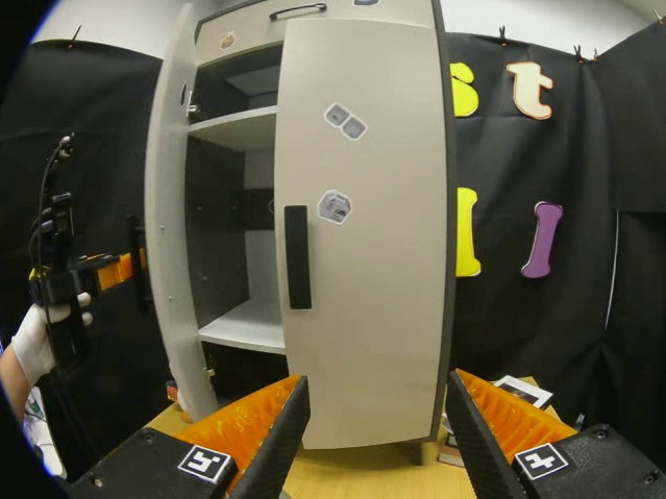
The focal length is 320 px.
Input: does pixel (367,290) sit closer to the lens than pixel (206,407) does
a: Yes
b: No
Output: a
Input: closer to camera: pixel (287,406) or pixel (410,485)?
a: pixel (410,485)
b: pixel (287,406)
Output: b
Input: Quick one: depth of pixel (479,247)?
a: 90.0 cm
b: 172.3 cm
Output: a
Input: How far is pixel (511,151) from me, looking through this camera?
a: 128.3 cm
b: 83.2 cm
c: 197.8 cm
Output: b
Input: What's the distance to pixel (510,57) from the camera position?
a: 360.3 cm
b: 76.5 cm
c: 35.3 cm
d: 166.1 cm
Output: b
